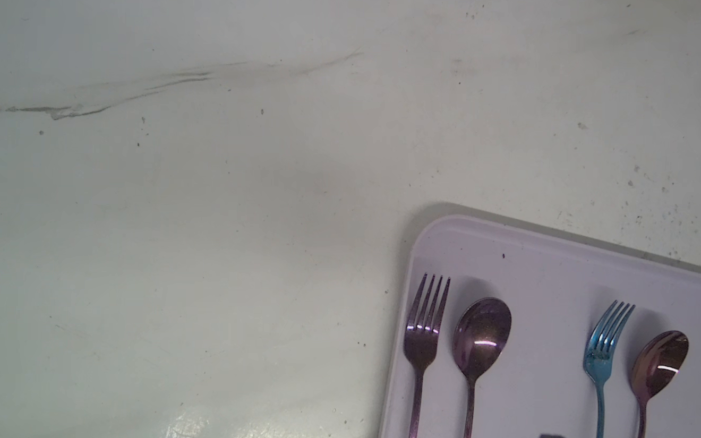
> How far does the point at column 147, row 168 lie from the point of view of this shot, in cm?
The point at column 147, row 168 has a depth from the camera of 21.9cm.
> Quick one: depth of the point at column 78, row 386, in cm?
Looking through the camera, the point at column 78, row 386 is about 19.6cm away.
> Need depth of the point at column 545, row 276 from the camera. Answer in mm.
The point at column 545, row 276 lies at roughly 271mm from the camera.
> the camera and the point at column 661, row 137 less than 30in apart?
Yes
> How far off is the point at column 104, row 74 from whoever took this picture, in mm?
The camera is separated from the point at column 104, row 74 by 219mm.
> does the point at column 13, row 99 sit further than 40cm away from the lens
No
